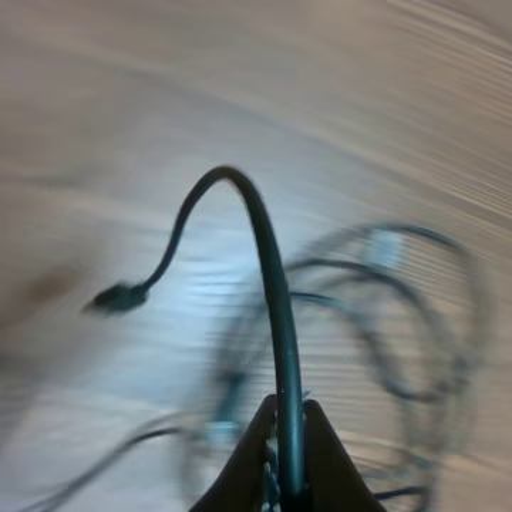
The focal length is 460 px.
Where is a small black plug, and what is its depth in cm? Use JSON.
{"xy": [120, 297], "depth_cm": 29.1}
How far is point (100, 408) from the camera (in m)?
0.286
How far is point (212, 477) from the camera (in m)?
0.314
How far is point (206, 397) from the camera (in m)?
0.313
